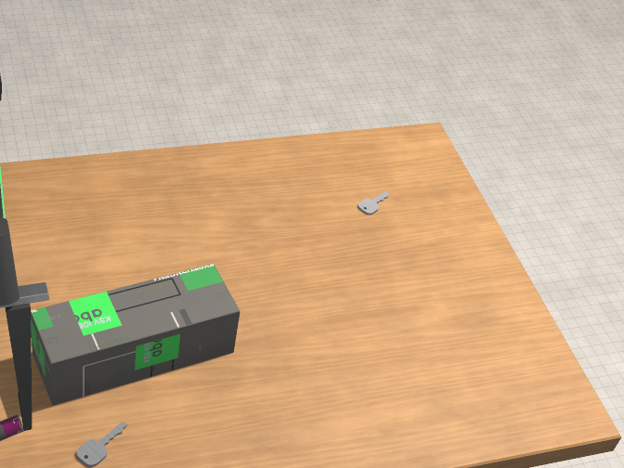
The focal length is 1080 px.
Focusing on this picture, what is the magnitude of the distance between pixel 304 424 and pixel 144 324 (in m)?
0.191

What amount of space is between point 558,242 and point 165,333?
1351 millimetres

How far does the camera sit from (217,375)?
44.03 inches

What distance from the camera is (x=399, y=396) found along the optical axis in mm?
1135

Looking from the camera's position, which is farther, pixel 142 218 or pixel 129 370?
pixel 142 218

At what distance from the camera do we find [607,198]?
7.759ft

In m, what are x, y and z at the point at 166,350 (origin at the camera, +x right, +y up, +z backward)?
(-0.146, -0.117, -1.083)

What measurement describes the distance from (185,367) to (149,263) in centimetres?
15.0

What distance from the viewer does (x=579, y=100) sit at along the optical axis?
2.602 metres

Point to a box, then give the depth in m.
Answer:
(133,332), 1.053 m

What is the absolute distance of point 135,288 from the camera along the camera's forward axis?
1093 millimetres

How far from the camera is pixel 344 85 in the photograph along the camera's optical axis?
98.66 inches

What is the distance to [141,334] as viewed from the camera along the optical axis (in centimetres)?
105.3

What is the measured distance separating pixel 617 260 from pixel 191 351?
4.449 feet

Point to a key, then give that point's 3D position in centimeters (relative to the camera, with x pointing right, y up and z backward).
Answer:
[371, 204], at (7.4, 3.6, -132.9)

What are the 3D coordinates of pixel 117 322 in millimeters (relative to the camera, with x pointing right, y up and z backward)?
(-191, -87, -1059)

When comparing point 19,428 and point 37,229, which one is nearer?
point 19,428

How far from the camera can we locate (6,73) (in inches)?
92.80

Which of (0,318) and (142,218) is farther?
(142,218)
